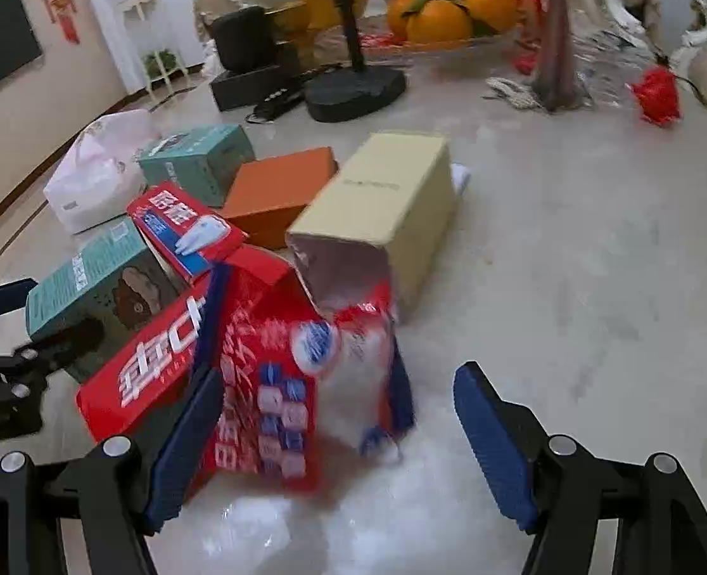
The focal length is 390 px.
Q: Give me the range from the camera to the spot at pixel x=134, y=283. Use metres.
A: roughly 0.175 m
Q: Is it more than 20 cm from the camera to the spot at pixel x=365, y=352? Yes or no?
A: no
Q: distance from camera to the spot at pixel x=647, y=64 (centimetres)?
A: roughly 26.3 cm
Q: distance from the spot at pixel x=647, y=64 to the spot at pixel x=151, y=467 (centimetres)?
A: roughly 47.7 cm
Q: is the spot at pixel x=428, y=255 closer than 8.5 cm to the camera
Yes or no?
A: no
